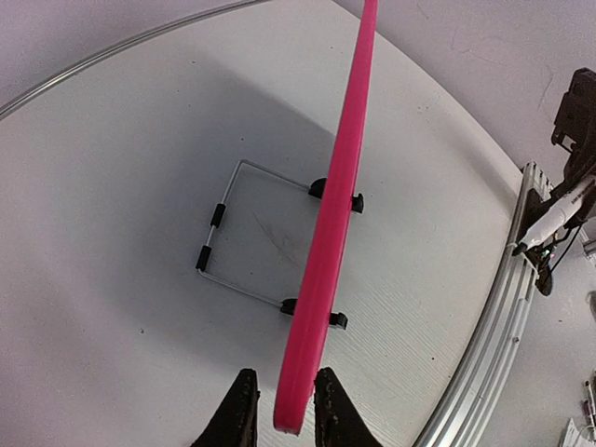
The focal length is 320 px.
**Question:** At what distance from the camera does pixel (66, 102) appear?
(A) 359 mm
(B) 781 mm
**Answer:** A

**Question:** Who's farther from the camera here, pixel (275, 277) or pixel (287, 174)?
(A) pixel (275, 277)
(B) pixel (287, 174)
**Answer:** B

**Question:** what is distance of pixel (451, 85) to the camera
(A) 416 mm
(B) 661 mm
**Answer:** B

